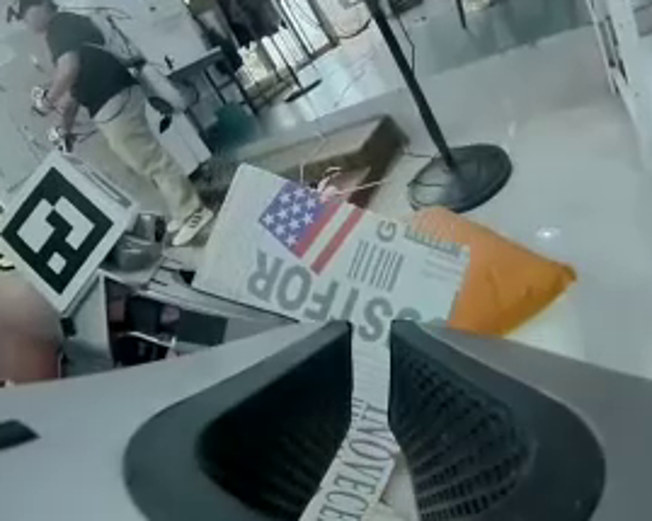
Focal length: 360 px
Quick one: depth of the spot at pixel x=178, y=78, in cm?
283.6 centimeters
Quick one: depth of the spot at pixel x=187, y=308, in cm?
21.9 centimeters
Quick one: depth of the spot at pixel x=565, y=144, in cm?
111.2 centimeters
Quick one: depth of the spot at pixel x=367, y=129, in cm?
171.2 centimeters
Quick one: depth of the spot at pixel x=88, y=301, in cm?
19.0 centimeters
Quick one: depth of the spot at pixel x=612, y=219, in cm?
81.5 centimeters
Looking at this photo, what's the depth of the spot at pixel x=415, y=180, in cm?
145.0 centimeters
